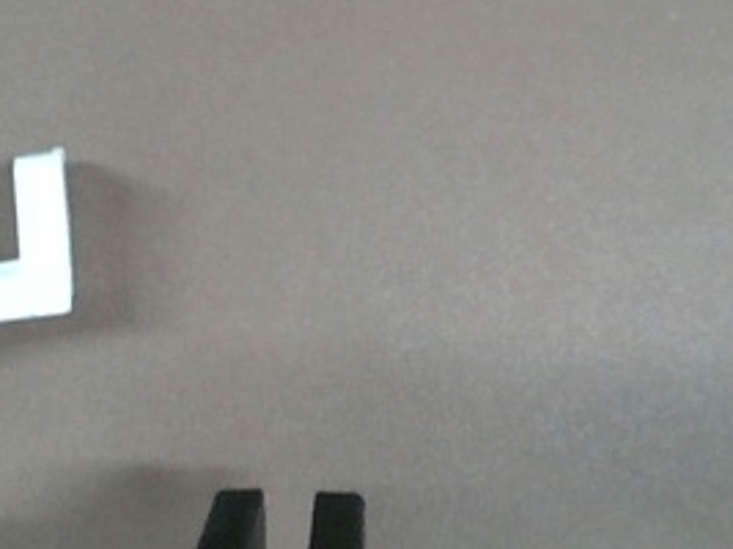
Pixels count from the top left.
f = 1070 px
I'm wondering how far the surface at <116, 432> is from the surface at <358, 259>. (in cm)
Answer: Looks like 5 cm.
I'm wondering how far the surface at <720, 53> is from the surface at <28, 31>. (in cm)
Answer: Looks like 14 cm.
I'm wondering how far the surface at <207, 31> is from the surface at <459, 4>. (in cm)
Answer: Looks like 5 cm.
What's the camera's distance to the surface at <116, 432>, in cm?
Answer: About 19 cm.
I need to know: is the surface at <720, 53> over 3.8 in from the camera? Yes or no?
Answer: Yes
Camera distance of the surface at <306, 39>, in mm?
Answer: Looks like 197 mm.
